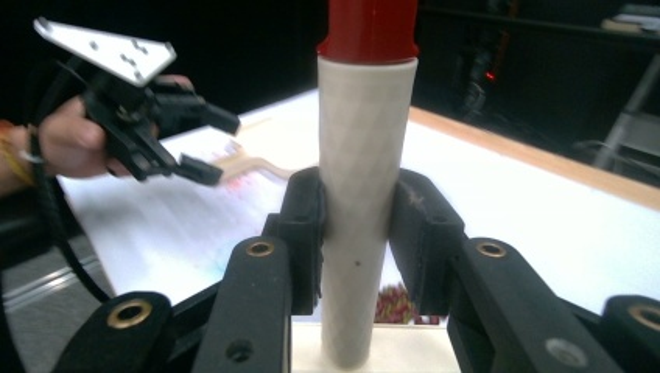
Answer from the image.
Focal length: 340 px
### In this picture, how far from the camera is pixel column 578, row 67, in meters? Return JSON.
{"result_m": 1.54}

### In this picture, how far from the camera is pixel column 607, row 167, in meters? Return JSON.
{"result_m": 1.48}

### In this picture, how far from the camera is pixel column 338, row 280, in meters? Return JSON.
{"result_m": 0.10}

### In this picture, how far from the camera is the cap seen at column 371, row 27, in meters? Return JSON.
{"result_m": 0.07}

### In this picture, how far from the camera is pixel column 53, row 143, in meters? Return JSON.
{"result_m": 0.30}

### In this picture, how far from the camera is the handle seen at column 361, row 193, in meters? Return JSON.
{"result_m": 0.09}

